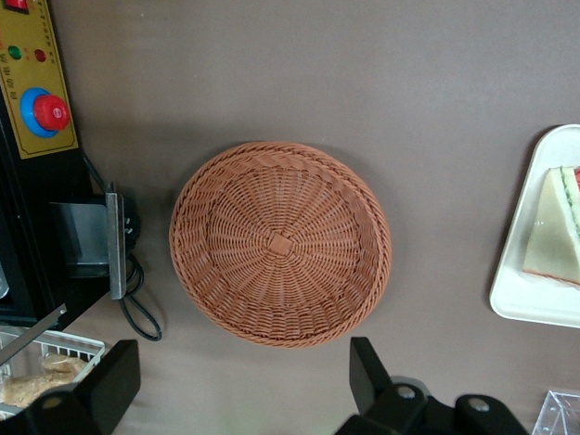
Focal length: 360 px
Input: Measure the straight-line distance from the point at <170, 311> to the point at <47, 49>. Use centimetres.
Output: 40.4 centimetres
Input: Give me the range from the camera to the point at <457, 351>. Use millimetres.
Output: 542 millimetres
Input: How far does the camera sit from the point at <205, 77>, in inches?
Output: 18.1 inches
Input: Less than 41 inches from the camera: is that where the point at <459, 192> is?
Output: yes
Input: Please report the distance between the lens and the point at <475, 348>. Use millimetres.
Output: 535 millimetres
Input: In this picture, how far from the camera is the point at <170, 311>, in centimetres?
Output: 59.4 centimetres
